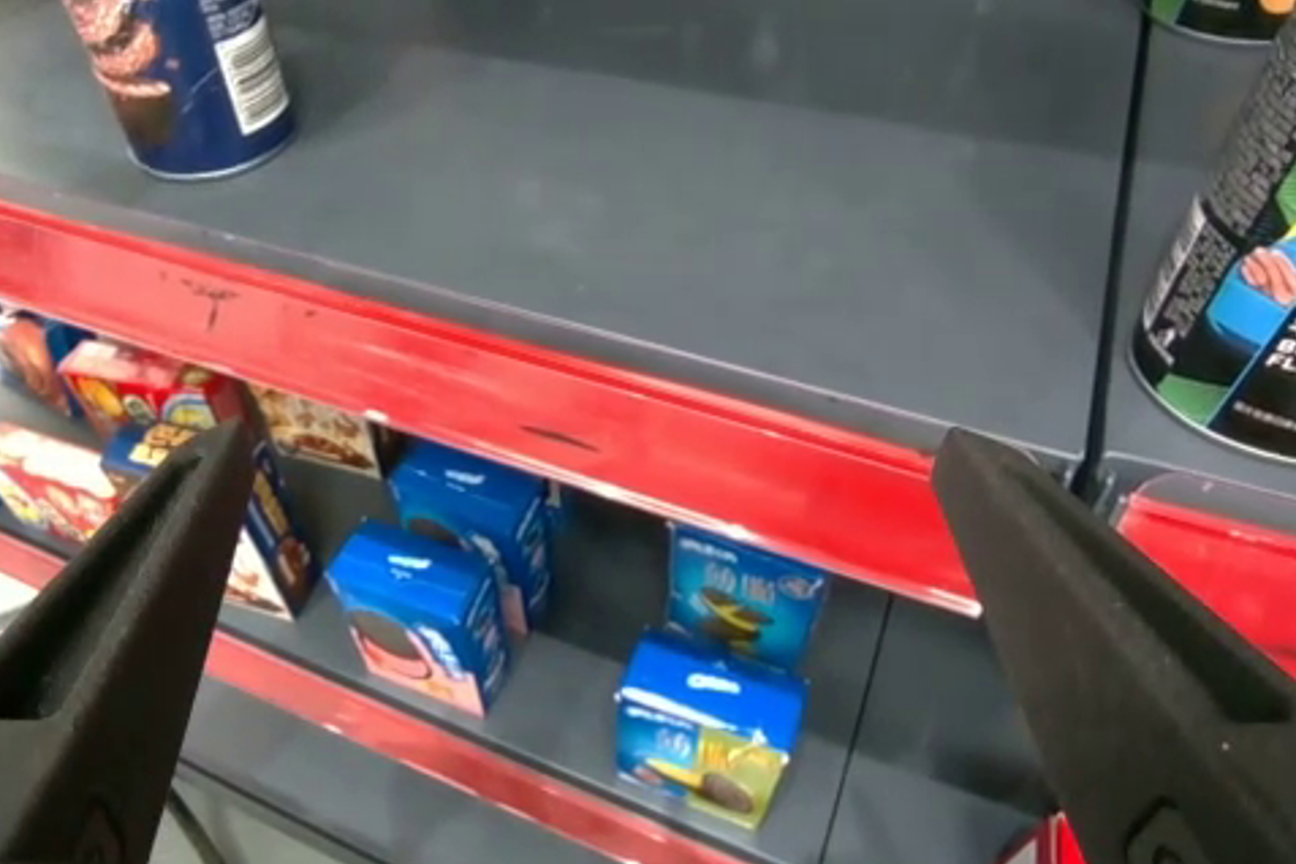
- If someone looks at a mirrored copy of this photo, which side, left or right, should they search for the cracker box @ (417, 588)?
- Right.
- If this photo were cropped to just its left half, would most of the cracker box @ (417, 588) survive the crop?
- Yes.
